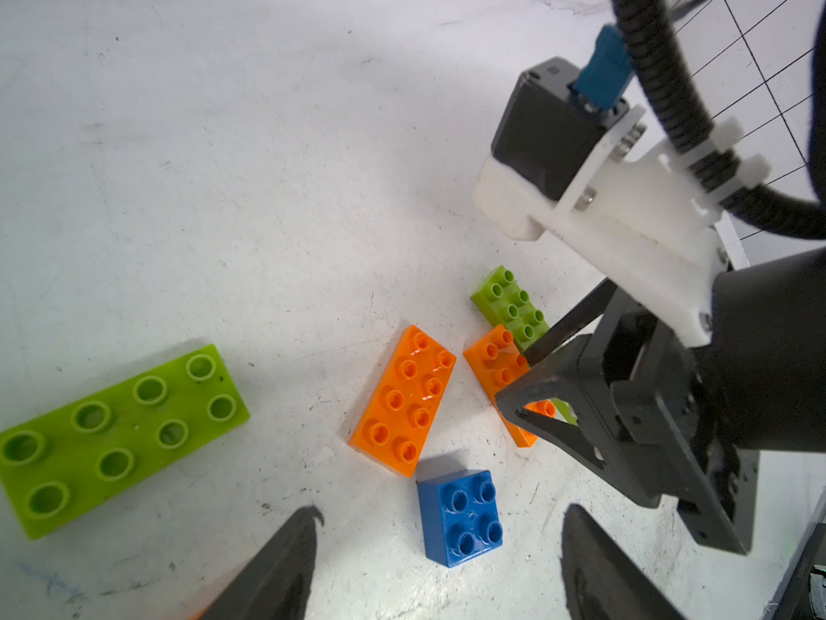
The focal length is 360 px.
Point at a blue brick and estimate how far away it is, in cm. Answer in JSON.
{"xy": [462, 531], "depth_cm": 15.4}
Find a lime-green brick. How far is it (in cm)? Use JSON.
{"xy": [83, 452], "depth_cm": 11.0}
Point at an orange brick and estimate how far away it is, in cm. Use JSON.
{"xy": [392, 432], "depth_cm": 16.3}
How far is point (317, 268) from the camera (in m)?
0.178
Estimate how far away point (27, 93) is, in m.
0.137
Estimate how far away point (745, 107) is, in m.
0.540
